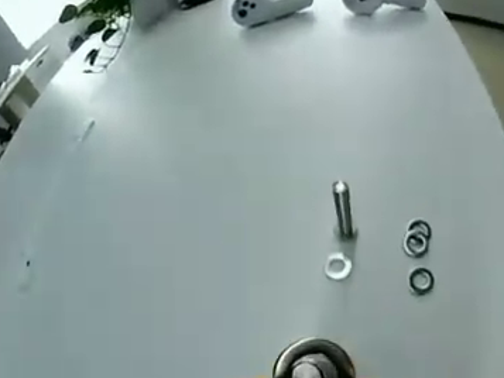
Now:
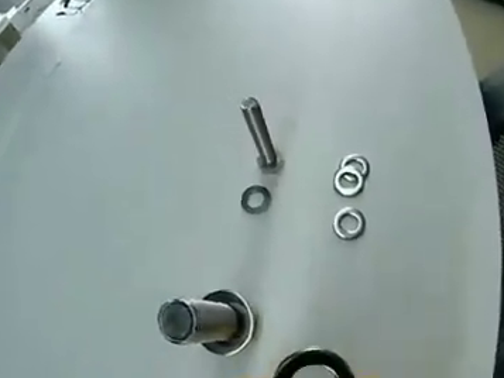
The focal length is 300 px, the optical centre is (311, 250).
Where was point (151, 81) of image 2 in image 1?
[204, 148]
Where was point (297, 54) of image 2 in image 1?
[346, 120]
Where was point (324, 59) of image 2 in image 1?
[371, 125]
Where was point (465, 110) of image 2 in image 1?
[499, 162]
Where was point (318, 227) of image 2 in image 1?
[394, 286]
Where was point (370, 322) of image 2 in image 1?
[445, 361]
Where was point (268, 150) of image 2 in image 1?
[348, 223]
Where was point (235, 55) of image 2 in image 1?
[286, 123]
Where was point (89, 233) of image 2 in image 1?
[163, 301]
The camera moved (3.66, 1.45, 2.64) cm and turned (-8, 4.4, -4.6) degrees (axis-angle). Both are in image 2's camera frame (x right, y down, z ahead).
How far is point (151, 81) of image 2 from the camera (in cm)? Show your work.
In image 1: (204, 148)
Lens distortion: too large to triangulate
Depth: about 22.8 cm
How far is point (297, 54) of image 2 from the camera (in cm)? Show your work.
In image 1: (346, 120)
Lens distortion: too large to triangulate
Depth: about 21.9 cm
